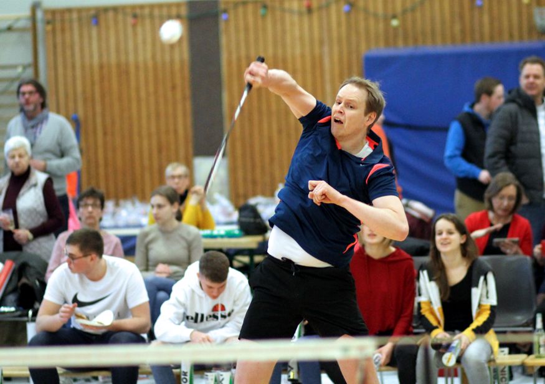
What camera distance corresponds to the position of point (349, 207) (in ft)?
19.5

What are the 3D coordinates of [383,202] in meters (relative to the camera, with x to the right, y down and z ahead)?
(0.42, 0.04, 6.22)

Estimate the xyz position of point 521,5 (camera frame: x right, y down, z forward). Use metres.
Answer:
(3.25, -2.43, 21.44)

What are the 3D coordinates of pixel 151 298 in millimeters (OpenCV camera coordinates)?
(-815, 717, 11102)

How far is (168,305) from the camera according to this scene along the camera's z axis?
9984 mm

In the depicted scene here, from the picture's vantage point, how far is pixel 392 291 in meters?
10.4

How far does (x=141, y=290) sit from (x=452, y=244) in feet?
6.43

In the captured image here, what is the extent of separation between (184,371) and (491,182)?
362 centimetres

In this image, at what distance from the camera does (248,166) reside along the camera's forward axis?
74.9ft

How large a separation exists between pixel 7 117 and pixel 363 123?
17114 millimetres

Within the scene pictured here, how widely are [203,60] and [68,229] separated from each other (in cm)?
952

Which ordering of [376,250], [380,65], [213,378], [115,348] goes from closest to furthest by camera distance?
1. [115,348]
2. [213,378]
3. [376,250]
4. [380,65]

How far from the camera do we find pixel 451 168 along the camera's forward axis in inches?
542

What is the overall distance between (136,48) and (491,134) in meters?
10.6

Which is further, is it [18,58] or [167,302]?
[18,58]

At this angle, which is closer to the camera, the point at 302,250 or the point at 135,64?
the point at 302,250

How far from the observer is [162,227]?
12187 millimetres

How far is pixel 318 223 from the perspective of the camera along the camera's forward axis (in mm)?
6434

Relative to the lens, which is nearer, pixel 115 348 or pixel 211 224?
pixel 115 348

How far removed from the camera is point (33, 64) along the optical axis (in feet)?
74.5

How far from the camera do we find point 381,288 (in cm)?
1035

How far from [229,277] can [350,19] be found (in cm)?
1248

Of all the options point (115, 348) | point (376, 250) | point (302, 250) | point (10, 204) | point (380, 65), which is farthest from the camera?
point (380, 65)
